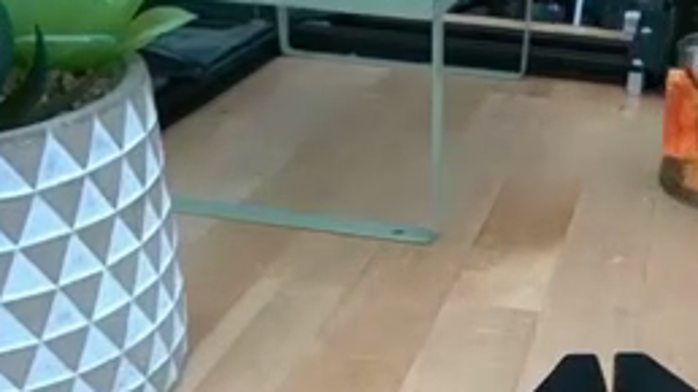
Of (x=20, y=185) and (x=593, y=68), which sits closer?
(x=20, y=185)

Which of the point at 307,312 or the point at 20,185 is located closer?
the point at 20,185

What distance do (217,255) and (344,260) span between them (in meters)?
0.07

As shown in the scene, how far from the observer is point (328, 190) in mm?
532

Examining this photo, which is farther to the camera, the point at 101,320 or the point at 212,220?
the point at 212,220

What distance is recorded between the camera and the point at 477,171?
550 mm

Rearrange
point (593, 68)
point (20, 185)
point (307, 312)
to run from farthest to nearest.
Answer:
point (593, 68) > point (307, 312) > point (20, 185)

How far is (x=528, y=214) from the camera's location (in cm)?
49.2

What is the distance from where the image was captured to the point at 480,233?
474 mm

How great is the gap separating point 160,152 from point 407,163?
249 mm

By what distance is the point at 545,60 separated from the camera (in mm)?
734

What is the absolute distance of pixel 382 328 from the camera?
39.5 centimetres

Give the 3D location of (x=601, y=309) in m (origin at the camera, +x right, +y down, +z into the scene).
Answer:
(0.119, 0.054, 0.399)

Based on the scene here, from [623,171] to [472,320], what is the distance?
202 millimetres

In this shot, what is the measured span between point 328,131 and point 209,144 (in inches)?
3.10

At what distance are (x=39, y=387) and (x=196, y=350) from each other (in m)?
0.08

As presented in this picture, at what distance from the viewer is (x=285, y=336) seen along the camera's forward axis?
0.40 metres

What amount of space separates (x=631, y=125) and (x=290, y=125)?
0.799 ft

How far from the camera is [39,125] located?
0.939 feet

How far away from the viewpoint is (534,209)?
499mm

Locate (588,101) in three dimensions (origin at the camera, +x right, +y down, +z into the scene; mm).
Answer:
(187, -74, 668)

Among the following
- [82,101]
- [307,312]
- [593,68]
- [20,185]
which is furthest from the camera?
[593,68]

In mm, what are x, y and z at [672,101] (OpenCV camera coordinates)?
(190, -57, 495)
